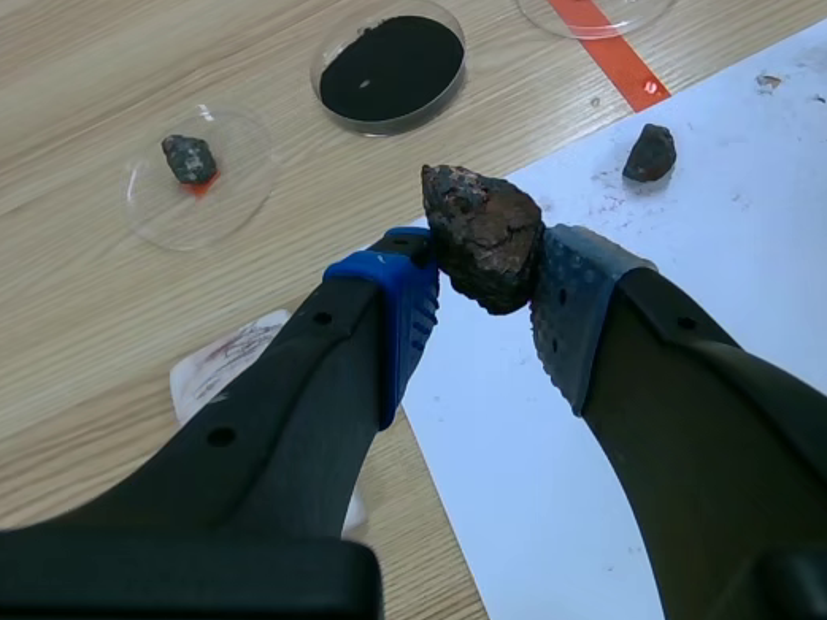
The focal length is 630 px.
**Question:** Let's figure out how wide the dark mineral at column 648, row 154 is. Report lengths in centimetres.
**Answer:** 2.0

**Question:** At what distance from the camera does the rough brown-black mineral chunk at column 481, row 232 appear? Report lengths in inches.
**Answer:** 5.2

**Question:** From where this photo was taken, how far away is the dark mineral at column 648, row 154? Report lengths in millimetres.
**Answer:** 281

